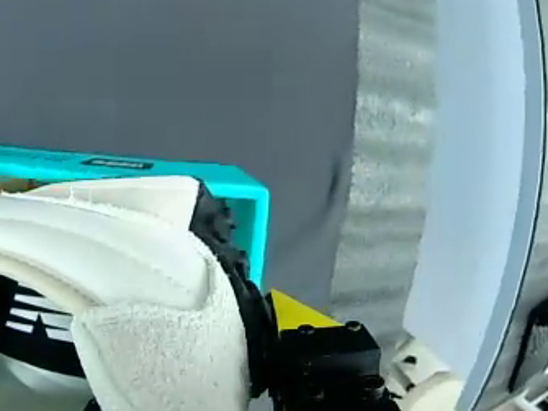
depth reading for the spot at pixel (228, 25)	0.319 m
camera range to the spot at pixel (4, 216)	0.068 m
closer: the shoe at pixel (51, 269) or the spot at pixel (291, 12)	the shoe at pixel (51, 269)
viewer distance to the spot at pixel (401, 182)	0.407 m
the spot at pixel (4, 216) distance from the shoe at pixel (51, 269)	0.022 m
